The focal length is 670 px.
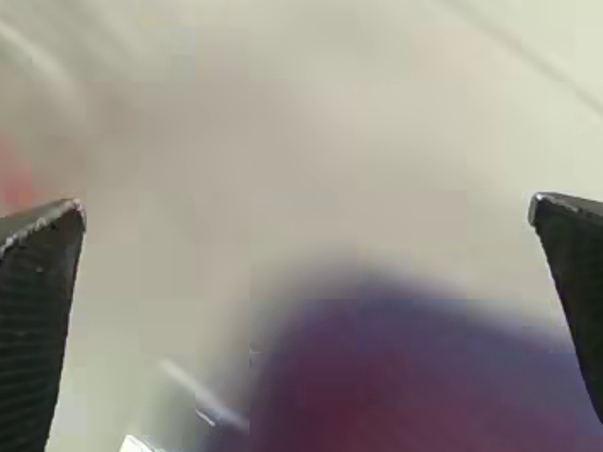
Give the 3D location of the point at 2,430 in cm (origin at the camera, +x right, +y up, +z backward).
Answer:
(-3.2, -2.2, -7.0)

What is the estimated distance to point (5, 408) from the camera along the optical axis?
0.071m

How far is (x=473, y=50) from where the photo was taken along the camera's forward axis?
332 mm

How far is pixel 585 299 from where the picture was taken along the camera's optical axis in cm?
9.3

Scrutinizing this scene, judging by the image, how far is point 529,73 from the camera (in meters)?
0.329

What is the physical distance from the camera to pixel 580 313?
95 mm

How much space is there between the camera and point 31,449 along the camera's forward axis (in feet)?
0.258

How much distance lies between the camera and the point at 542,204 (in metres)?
0.104

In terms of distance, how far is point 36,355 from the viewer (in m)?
0.080

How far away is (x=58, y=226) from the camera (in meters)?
0.088
